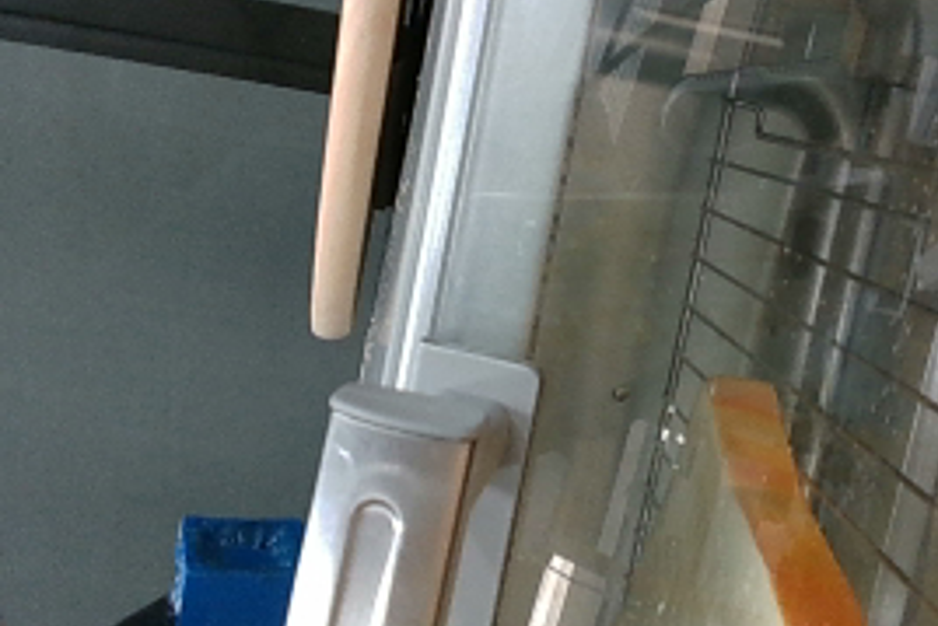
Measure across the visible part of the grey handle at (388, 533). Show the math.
Physical size ≈ 2.0 cm
Opposite edges: (310, 518), (454, 547)
Size in pixels = √((454 − 310)² + (547 − 518)²) = 147 px
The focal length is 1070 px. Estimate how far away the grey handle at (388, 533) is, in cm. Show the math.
Distance = focal length × physical size ÷ size in pixels = 1070 × 2.0 ÷ 147 = 14.6 cm
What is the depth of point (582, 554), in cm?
20.2
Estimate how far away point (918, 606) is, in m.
0.21
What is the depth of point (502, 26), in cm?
18.2
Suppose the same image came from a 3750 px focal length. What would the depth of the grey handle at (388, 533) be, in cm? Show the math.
Distance = focal length × physical size ÷ size in pixels = 3750 × 2.0 ÷ 147 = 51.0 cm
